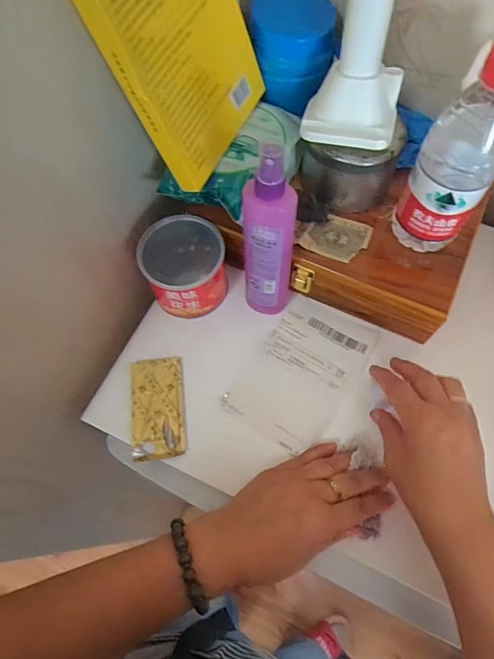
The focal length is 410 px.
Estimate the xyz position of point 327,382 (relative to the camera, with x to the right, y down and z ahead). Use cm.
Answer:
(8.1, 5.3, 41.4)

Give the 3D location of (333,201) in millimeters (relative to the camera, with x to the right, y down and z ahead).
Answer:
(87, -128, 413)

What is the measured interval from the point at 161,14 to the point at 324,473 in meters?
0.376

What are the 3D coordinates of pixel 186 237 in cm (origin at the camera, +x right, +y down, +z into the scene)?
(-6.8, -10.3, 46.0)

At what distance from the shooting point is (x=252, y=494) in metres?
0.345

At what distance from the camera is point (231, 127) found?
37.8cm

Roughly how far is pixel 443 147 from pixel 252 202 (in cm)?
15.2

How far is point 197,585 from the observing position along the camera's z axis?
296mm

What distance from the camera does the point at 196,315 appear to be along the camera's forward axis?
1.445 ft

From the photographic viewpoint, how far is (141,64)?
28.3 centimetres

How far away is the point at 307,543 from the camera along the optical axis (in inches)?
12.71

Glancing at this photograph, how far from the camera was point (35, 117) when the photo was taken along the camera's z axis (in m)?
0.335

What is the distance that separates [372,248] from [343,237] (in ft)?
0.101

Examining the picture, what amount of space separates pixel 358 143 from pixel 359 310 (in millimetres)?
156

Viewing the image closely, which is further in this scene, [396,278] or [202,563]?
[396,278]

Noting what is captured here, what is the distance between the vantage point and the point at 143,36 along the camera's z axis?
28.1cm

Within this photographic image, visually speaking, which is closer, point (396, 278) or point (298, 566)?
point (298, 566)

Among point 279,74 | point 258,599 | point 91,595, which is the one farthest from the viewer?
point 258,599

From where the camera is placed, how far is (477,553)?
0.278 metres

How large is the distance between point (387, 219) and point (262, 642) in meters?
1.285

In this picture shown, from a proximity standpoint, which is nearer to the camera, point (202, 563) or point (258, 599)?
point (202, 563)

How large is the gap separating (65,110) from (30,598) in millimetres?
387

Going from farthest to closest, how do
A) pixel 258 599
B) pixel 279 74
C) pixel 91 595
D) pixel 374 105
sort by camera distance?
pixel 258 599 > pixel 279 74 > pixel 374 105 > pixel 91 595
